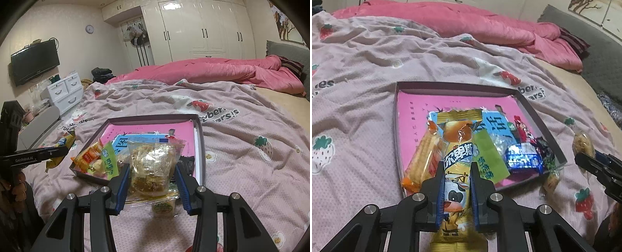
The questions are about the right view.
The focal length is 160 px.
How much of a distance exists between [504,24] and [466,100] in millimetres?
759

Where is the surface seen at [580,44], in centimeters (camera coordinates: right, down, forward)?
(116.2, -81.3, 115.6)

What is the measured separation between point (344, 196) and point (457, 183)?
15.6cm

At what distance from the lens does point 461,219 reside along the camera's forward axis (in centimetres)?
8.4

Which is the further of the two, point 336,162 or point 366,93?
point 366,93

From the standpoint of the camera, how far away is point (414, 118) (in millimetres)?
263

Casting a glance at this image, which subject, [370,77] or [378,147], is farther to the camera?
[370,77]

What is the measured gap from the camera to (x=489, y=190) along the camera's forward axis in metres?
0.087

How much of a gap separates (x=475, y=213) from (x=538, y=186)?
0.226 metres

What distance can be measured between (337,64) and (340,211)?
0.324 metres

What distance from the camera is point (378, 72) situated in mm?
311

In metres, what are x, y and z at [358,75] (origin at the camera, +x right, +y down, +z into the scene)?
(-0.231, -0.109, 0.273)

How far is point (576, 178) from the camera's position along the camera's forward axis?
10.48 inches

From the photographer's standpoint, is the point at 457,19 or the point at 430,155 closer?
the point at 430,155

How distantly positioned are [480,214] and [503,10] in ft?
10.232

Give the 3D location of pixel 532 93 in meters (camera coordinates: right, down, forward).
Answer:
(0.196, -0.098, 0.441)

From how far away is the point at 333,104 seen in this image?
201 millimetres

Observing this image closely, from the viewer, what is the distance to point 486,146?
21.8 centimetres

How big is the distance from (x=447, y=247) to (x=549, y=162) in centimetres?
25.0

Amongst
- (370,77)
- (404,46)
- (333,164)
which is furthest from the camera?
(404,46)

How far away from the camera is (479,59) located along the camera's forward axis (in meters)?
0.435

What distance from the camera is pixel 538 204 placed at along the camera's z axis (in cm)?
22.6

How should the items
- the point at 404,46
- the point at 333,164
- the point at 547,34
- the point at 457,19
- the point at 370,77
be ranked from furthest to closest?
the point at 547,34 > the point at 457,19 > the point at 404,46 > the point at 370,77 > the point at 333,164
